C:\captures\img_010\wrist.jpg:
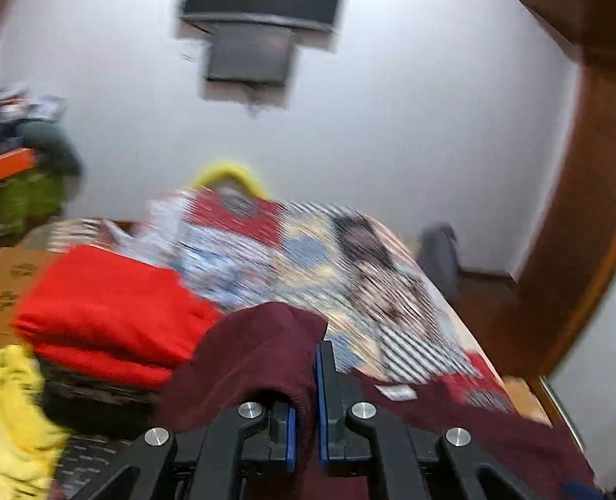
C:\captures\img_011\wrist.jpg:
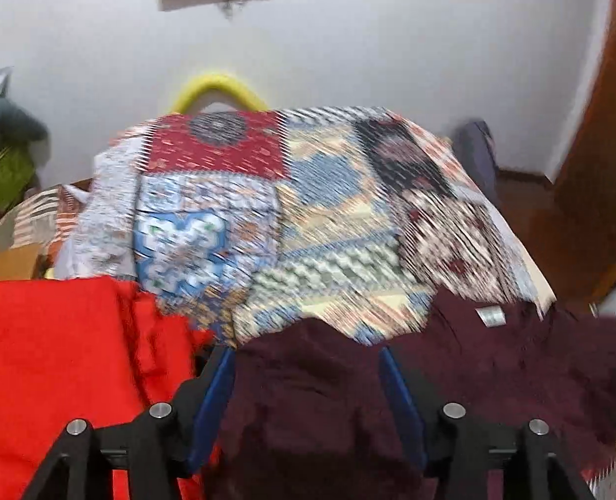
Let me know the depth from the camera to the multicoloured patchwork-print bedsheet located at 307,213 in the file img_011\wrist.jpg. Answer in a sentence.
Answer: The multicoloured patchwork-print bedsheet located at 307,213 in the file img_011\wrist.jpg lies at roughly 1.5 ft from the camera.
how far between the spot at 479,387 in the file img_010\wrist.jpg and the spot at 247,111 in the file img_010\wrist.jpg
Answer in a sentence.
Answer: Taking depth into account, the spot at 479,387 in the file img_010\wrist.jpg and the spot at 247,111 in the file img_010\wrist.jpg are 4.6 ft apart.
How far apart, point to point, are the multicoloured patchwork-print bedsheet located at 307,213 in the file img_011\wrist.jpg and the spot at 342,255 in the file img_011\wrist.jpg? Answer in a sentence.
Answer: The spot at 342,255 in the file img_011\wrist.jpg lies at a distance from the multicoloured patchwork-print bedsheet located at 307,213 in the file img_011\wrist.jpg of about 0.3 ft.
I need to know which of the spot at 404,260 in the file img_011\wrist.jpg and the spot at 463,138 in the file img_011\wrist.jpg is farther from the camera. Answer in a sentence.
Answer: In terms of distance to the camera, between the spot at 404,260 in the file img_011\wrist.jpg and the spot at 463,138 in the file img_011\wrist.jpg the larger belongs to the spot at 463,138 in the file img_011\wrist.jpg.
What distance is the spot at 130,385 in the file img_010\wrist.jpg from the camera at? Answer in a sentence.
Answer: Measured from the camera, the spot at 130,385 in the file img_010\wrist.jpg is 0.8 ft away.
